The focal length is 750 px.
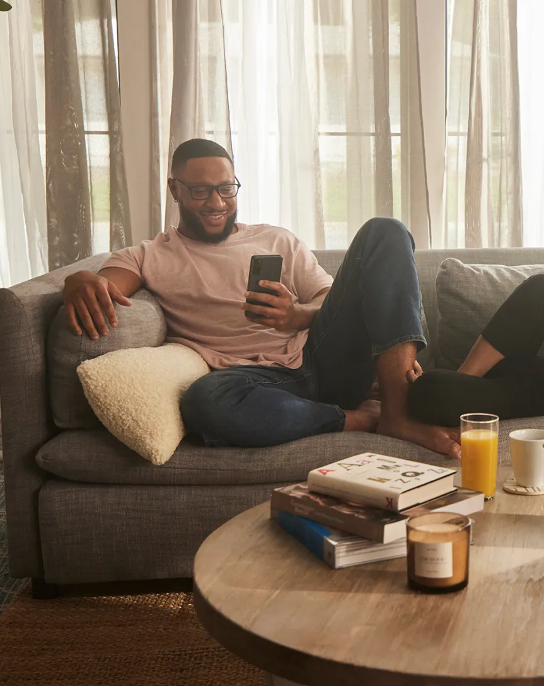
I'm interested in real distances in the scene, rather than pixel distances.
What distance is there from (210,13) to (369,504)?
2.45m

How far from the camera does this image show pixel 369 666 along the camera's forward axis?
0.71 m

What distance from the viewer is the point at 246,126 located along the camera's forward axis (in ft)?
9.82

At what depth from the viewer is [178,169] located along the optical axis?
223 centimetres

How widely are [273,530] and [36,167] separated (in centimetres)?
236

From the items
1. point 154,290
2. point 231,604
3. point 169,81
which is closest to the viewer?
point 231,604

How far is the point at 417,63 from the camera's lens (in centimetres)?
293

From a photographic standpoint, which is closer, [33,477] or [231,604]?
[231,604]

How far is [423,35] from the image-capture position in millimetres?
3012

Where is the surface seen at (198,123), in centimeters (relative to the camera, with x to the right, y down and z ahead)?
(-29, -86, 294)

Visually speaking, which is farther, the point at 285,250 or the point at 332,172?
the point at 332,172

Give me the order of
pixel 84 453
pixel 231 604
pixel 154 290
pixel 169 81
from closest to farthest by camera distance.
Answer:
1. pixel 231 604
2. pixel 84 453
3. pixel 154 290
4. pixel 169 81

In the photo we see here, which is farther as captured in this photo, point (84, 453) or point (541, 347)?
point (541, 347)

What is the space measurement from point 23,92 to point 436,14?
166 centimetres

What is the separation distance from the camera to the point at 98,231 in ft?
9.81

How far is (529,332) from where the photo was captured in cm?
174

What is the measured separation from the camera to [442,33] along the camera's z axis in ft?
9.88

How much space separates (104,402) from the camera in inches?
64.1

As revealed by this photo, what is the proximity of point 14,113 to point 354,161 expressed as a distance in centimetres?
136

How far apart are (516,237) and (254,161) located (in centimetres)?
110

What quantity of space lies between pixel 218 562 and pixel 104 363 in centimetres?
80

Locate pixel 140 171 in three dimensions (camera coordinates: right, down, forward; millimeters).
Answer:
(-528, -690, 3018)

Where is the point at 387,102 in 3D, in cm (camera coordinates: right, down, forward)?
(45, -94, 295)
